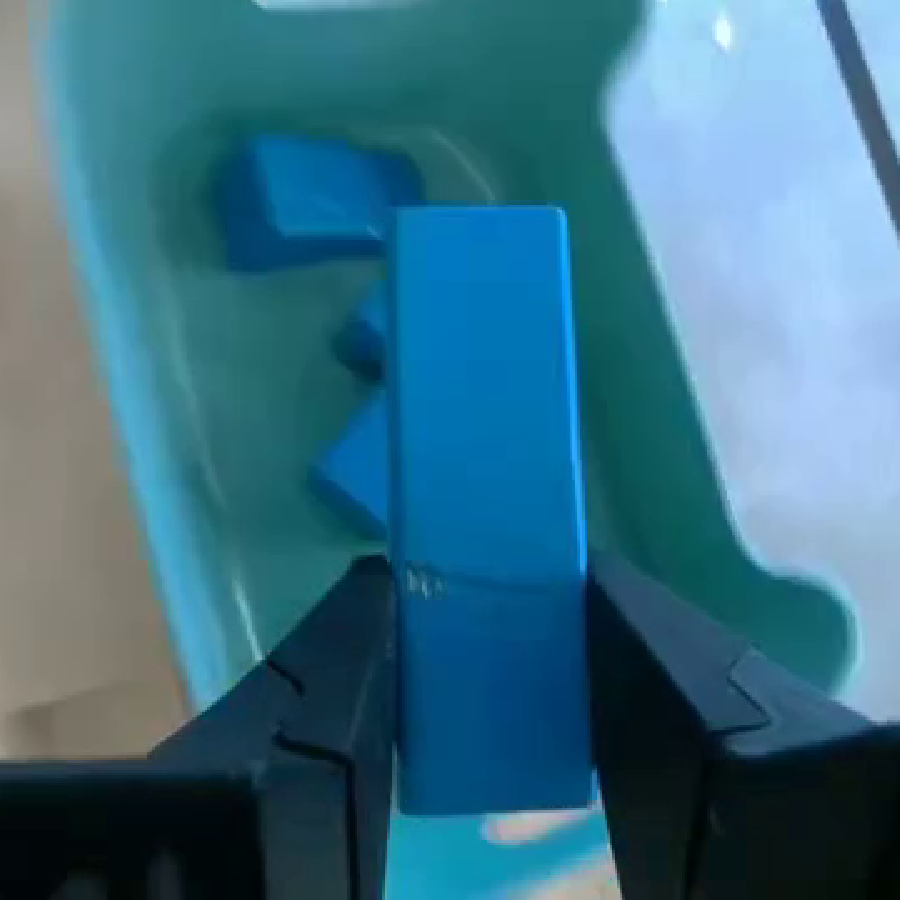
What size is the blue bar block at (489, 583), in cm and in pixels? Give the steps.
Physical span ≈ 7.3 cm
Edges: (480, 209), (495, 812)
Apparent span = √((495 − 480)² + (812 − 209)²) = 603 px
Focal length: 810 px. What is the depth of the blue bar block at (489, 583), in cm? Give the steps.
Distance = focal length × physical span / apparent span = 810 × 7.3 / 603 = 9.8 cm
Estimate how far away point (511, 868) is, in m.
0.231
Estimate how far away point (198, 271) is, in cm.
23.6
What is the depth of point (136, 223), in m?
0.226
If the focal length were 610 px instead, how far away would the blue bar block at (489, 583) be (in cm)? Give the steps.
Distance = focal length × physical span / apparent span = 610 × 7.3 / 603 = 7.4 cm
